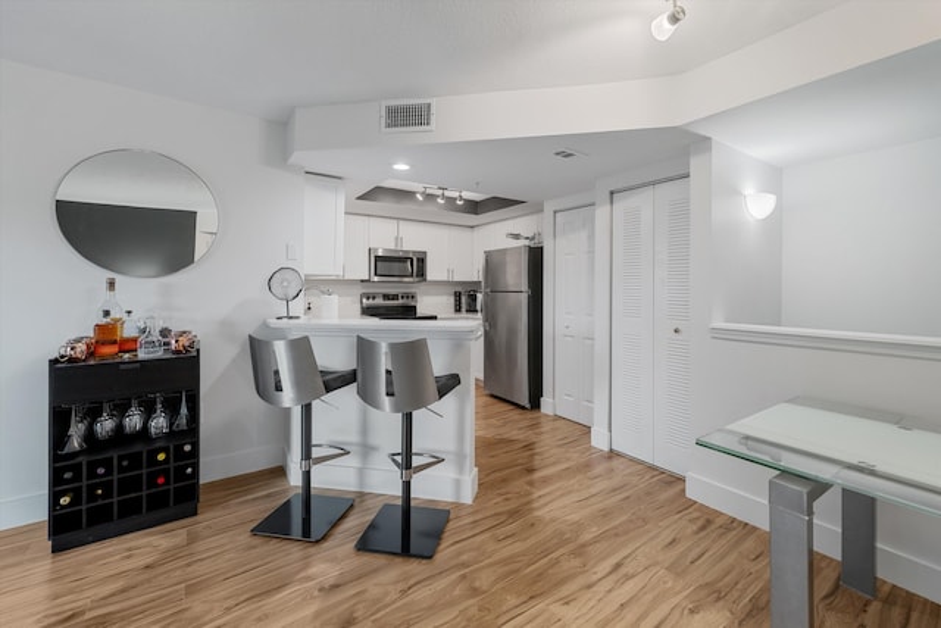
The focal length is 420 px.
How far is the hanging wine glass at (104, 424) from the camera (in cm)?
216.4
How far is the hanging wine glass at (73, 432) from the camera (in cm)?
209.4
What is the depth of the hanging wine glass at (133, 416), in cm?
223.2
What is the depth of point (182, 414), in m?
2.33
